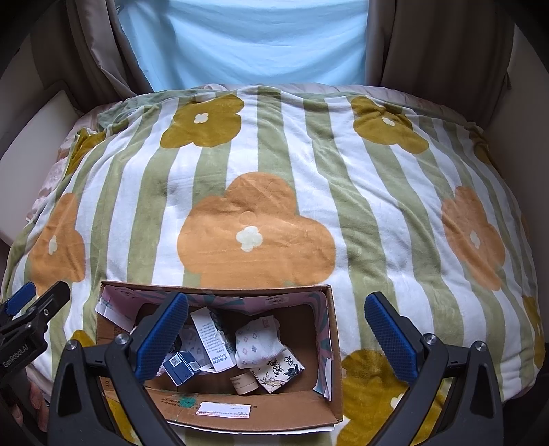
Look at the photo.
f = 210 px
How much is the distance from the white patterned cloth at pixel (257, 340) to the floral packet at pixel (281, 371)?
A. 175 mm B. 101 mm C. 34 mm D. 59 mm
D
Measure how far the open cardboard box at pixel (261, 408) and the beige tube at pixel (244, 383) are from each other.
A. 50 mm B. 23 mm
A
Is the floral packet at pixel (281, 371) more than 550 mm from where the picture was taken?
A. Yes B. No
B
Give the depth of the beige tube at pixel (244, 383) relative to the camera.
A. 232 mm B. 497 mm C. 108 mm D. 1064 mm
A
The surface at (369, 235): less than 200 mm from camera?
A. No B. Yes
A
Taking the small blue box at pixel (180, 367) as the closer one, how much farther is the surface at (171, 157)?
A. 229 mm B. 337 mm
A
